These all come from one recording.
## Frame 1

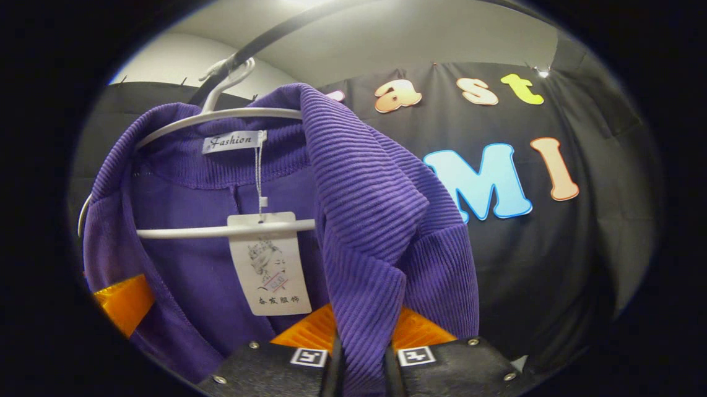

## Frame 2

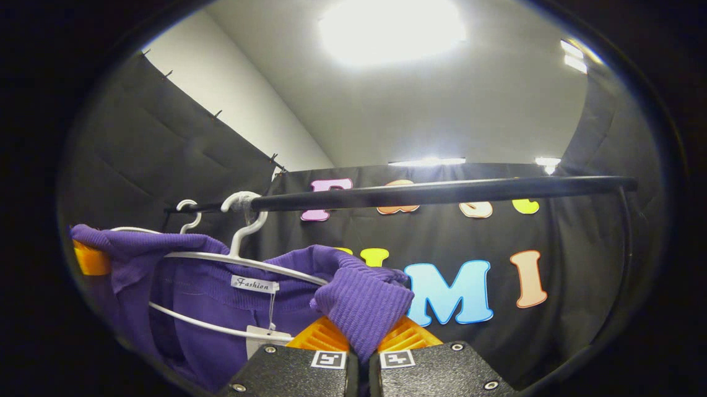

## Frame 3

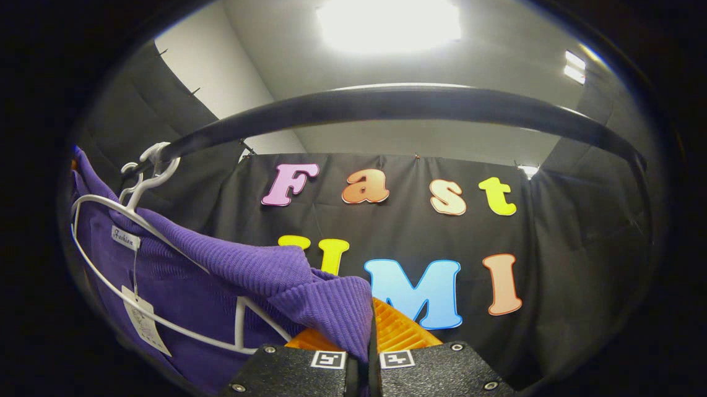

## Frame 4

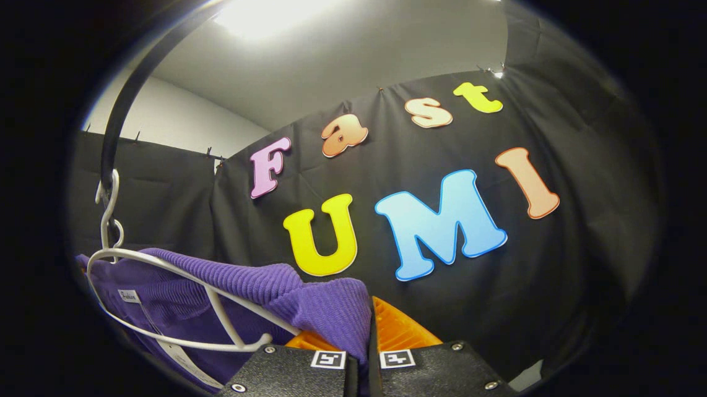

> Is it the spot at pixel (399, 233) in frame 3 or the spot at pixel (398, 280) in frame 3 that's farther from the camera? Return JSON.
{"value": "spot at pixel (399, 233) in frame 3"}
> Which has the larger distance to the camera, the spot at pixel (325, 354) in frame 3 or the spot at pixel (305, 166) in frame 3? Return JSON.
{"value": "spot at pixel (305, 166) in frame 3"}
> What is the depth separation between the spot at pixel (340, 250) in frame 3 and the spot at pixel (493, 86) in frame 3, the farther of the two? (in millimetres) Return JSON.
{"value_mm": 594}
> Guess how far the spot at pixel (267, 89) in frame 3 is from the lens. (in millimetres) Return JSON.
{"value_mm": 1874}
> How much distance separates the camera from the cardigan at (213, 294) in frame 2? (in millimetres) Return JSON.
{"value_mm": 163}
